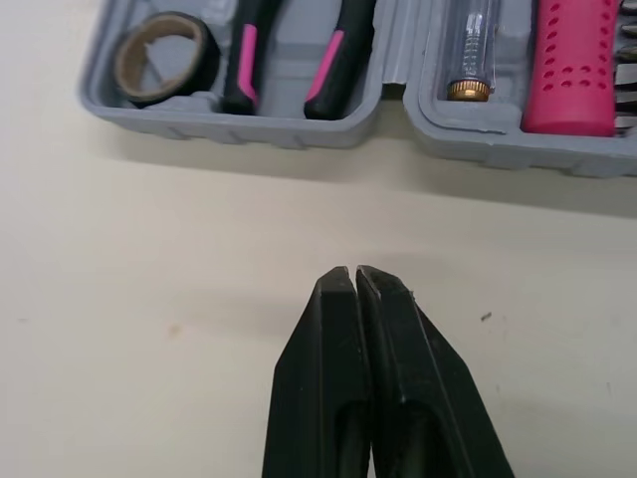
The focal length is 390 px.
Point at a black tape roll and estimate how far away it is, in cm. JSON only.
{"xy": [197, 77], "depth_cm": 14.9}
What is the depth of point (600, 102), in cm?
11.1
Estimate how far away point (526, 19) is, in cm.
12.8
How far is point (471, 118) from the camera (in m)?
0.118
